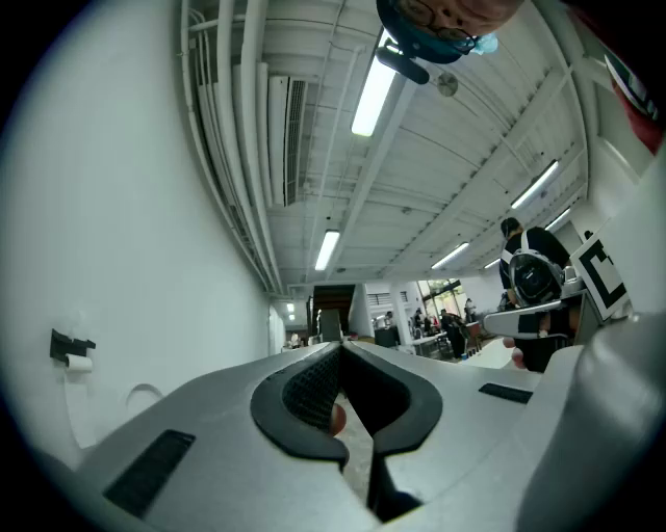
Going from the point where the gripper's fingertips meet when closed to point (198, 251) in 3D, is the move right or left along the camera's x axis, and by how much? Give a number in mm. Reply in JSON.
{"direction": "left", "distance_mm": 1242}

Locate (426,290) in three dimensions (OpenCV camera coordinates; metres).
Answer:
(2.836, 0.842, 4.537)

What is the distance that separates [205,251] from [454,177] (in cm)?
315.3

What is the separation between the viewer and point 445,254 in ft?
11.884

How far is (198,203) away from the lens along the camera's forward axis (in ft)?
3.527

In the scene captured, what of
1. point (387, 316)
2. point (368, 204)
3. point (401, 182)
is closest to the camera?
point (401, 182)

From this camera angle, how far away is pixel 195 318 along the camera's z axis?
1.027 meters

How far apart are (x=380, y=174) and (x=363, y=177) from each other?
0.266 metres

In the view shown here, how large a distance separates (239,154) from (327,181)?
993mm

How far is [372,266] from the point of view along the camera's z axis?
3.918 meters

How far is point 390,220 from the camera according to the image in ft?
8.176

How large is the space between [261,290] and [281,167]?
3.018 metres

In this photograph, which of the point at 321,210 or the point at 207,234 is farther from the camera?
the point at 321,210

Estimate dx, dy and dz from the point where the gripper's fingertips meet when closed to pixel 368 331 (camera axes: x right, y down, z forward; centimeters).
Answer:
(84.1, 172.9, 375.0)

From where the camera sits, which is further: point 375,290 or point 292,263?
point 375,290

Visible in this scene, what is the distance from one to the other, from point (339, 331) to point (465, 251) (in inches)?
154.91

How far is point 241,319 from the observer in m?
2.156

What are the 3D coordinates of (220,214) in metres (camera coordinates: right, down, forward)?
(-1.333, -0.568, 1.518)

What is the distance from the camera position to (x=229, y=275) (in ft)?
5.990

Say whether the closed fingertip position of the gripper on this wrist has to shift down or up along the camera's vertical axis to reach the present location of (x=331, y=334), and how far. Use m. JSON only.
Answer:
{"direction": "down", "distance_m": 1.656}

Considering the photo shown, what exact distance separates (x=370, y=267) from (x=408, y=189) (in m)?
2.311

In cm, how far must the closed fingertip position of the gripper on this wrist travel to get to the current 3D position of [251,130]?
146.0

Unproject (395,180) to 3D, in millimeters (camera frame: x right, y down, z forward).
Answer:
(756, -1066, 1787)

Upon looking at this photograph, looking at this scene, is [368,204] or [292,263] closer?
[368,204]

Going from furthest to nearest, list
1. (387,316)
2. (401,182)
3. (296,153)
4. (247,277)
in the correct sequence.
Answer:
1. (387,316)
2. (247,277)
3. (401,182)
4. (296,153)

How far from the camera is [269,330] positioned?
3.966 m

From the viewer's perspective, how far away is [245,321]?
228.5 centimetres
